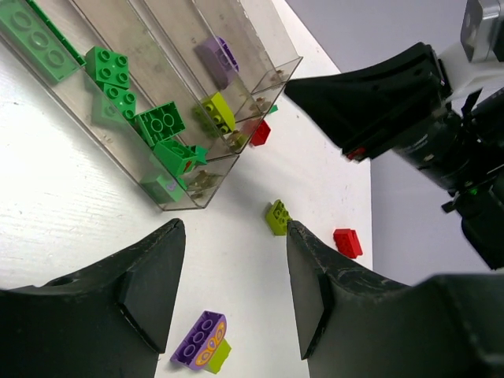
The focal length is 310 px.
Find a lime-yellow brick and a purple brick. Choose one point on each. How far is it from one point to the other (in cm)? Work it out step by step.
Lime-yellow brick: at (218, 110), depth ≈ 36.8 cm
Purple brick: at (218, 55), depth ≈ 39.0 cm
Difference in the image plane ≈ 7.6 cm
Depth difference = 39.0 − 36.8 = 2.2 cm
Straight-line distance = √(difference in the image plane² + depth difference²) = √(7.6² + 2.2²) = 7.9 cm
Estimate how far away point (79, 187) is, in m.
0.27
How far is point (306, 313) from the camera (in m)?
0.10
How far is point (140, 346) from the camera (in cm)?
8.7
